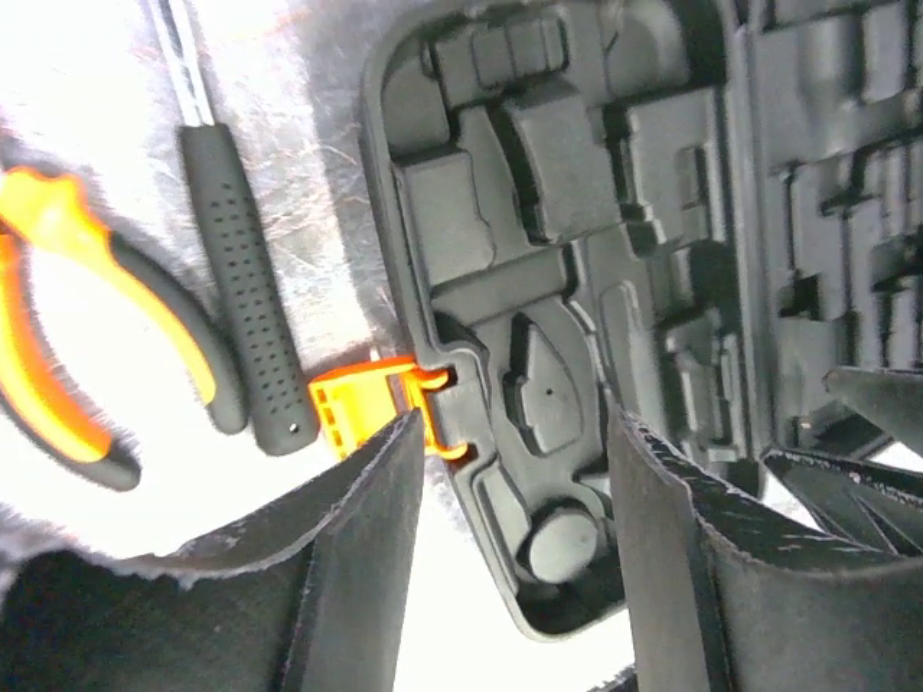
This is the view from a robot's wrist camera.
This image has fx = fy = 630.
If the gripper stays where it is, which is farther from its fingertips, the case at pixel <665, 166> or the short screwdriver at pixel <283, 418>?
the case
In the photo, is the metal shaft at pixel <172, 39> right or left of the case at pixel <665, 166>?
left
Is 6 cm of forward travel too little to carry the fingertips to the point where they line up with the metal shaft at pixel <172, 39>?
yes
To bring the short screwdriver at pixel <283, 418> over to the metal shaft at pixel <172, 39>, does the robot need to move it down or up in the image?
up
